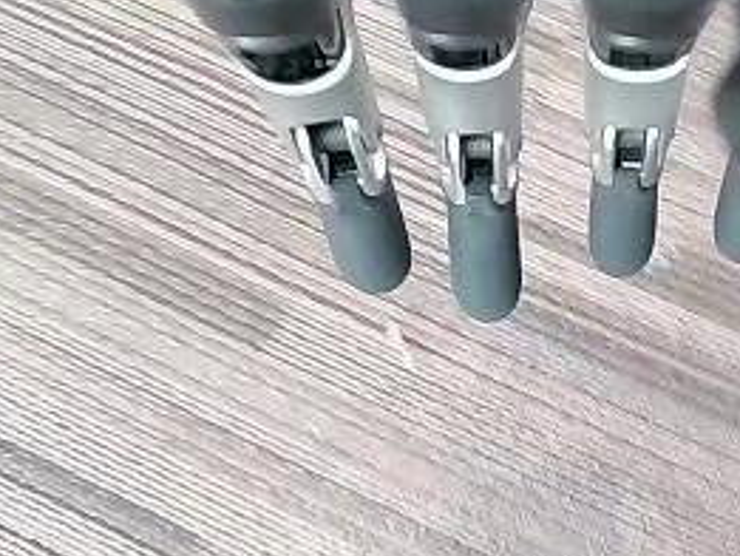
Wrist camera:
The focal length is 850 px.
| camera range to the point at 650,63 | 13 cm |
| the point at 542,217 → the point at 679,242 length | 8 cm |
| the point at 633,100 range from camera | 14 cm |
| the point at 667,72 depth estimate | 13 cm |
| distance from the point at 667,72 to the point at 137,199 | 43 cm |
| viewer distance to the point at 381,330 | 47 cm |
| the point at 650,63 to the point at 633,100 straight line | 1 cm |
